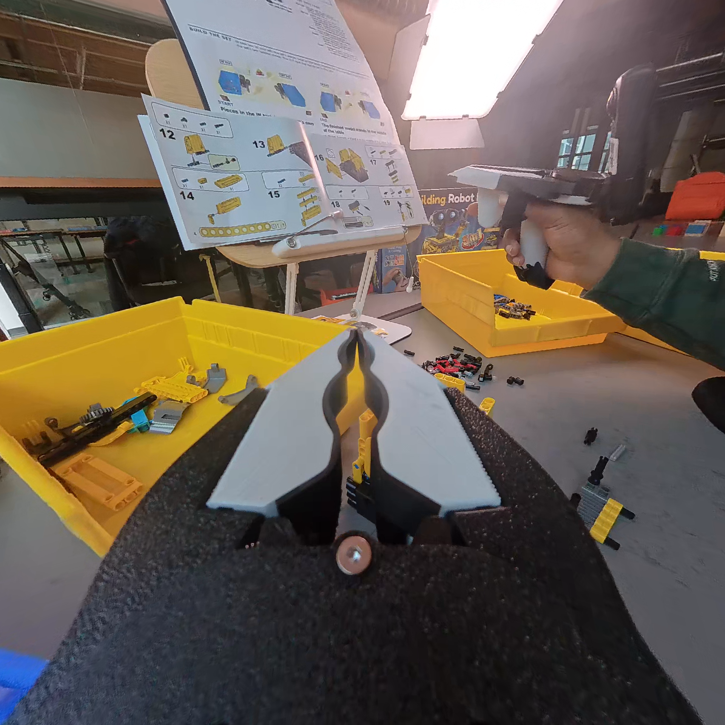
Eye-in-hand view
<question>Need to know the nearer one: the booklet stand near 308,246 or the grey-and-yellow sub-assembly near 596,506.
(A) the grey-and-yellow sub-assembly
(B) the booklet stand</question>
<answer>(A)</answer>
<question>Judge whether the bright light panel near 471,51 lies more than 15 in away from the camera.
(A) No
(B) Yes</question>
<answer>(B)</answer>
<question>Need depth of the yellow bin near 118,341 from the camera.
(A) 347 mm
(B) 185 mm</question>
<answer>(A)</answer>
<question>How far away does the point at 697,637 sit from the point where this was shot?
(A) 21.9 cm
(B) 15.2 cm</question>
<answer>(B)</answer>
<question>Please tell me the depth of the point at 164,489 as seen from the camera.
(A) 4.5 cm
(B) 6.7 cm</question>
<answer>(B)</answer>
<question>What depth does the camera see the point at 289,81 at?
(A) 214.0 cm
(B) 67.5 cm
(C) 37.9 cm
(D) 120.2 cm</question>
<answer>(C)</answer>
